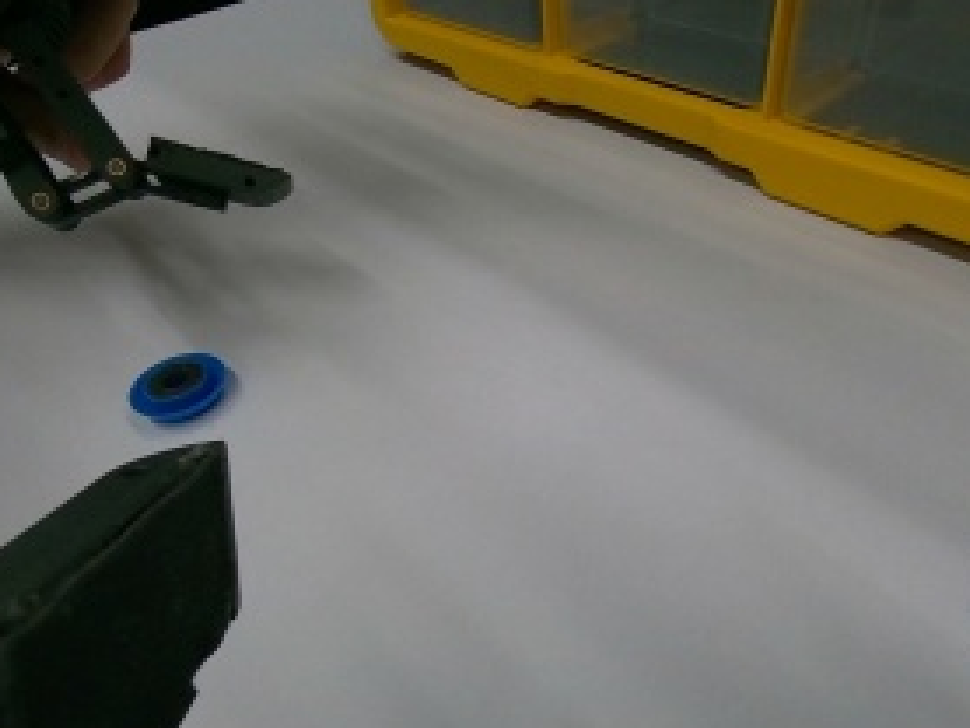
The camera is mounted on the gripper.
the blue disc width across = 3 cm.
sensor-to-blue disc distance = 23 cm.
